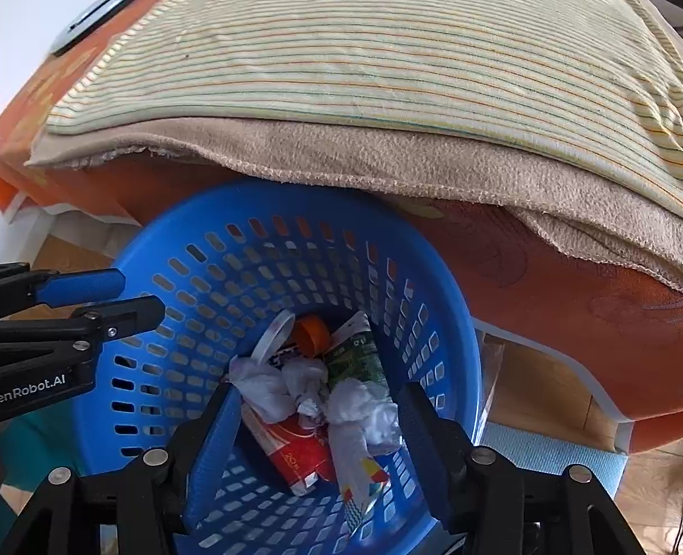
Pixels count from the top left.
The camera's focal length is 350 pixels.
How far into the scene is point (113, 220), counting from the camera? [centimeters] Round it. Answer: In this image, the depth of point (113, 220) is roughly 40cm.
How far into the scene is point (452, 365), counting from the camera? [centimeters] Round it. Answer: In this image, the depth of point (452, 365) is roughly 16cm.
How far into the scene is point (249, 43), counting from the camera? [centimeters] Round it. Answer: In this image, the depth of point (249, 43) is roughly 18cm.
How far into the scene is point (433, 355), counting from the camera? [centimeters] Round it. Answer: In this image, the depth of point (433, 355) is roughly 20cm.
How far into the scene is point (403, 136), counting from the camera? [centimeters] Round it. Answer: In this image, the depth of point (403, 136) is roughly 13cm.
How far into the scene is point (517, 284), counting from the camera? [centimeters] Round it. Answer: In this image, the depth of point (517, 284) is roughly 19cm.
